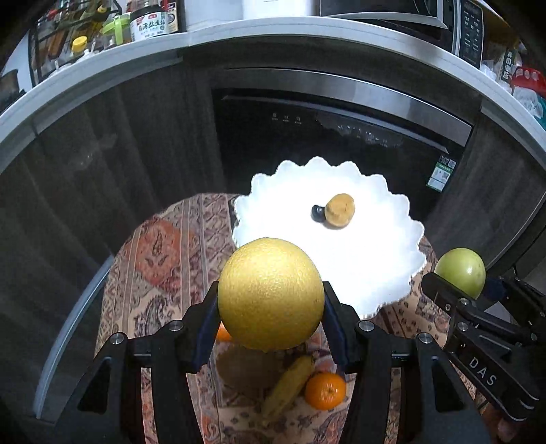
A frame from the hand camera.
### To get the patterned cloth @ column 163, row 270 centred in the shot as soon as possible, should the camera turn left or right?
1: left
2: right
1: left

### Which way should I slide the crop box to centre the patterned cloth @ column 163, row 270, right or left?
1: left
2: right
1: left

